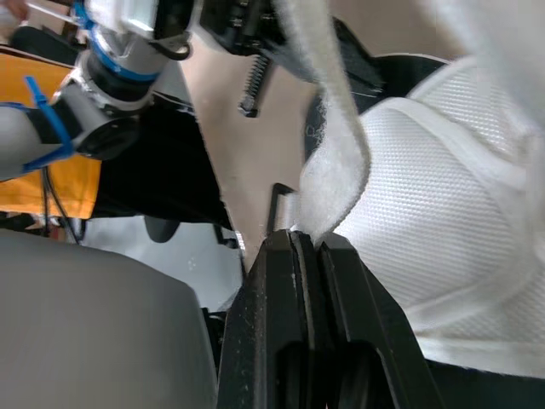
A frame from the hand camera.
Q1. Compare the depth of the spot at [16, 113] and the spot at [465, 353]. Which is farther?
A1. the spot at [16, 113]

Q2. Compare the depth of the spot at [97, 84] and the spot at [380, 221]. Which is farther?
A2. the spot at [97, 84]

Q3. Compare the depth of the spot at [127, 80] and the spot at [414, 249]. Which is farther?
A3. the spot at [127, 80]

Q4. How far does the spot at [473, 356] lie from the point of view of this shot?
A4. approx. 4.7 inches

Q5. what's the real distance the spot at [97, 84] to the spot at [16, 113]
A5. approx. 3.0 inches

